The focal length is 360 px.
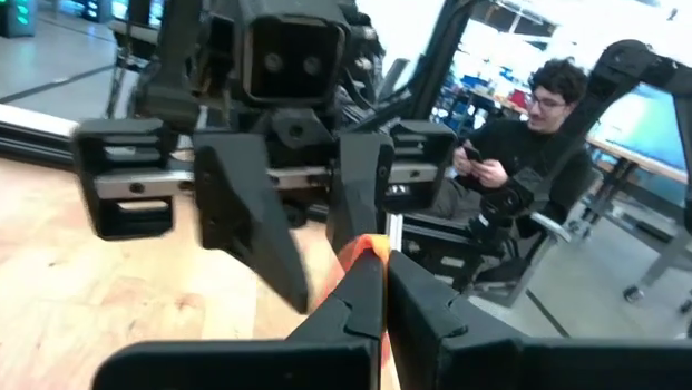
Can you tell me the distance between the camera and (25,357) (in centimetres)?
27.0

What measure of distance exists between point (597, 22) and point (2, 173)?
5721 millimetres

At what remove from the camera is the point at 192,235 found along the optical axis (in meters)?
0.466

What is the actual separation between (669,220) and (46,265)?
424.1cm

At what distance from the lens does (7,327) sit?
28.6cm

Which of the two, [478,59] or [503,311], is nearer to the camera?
[503,311]

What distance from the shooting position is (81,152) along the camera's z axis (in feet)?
0.486

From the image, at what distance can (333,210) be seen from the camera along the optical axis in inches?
7.02

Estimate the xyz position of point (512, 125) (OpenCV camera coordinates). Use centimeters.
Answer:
(70.8, -29.6, 153.0)

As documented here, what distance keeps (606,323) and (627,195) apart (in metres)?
1.775

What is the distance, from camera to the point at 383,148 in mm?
179

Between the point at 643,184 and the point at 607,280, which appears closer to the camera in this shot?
the point at 607,280

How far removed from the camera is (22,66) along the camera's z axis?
10.086 ft

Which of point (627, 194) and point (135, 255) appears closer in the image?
point (135, 255)

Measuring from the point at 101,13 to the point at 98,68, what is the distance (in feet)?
5.516

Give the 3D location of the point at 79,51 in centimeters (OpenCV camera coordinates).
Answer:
(-294.9, -158.4, 398.5)

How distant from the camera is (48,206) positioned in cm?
42.6
